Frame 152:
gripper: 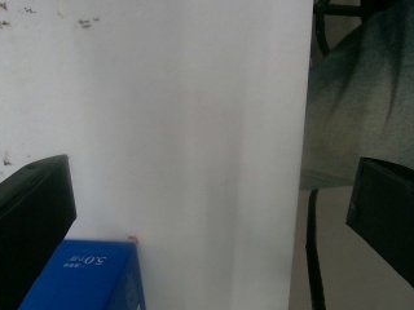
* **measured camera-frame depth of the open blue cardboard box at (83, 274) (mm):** 220
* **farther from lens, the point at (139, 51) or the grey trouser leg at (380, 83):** grey trouser leg at (380, 83)
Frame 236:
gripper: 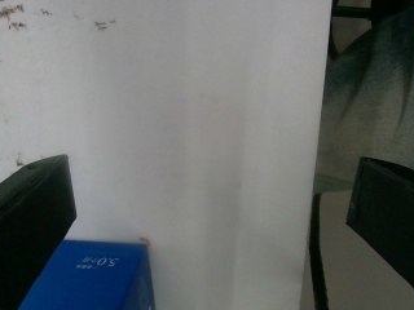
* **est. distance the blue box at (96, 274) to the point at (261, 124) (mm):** 180
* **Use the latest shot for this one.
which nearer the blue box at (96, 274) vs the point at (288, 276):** blue box at (96, 274)
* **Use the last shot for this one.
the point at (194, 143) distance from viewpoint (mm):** 226
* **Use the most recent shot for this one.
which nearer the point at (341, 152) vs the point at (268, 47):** point at (268, 47)
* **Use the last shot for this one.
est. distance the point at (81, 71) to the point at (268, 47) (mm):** 142
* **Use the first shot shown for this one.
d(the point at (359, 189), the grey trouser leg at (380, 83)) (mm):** 286
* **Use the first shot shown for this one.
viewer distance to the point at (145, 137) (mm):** 225
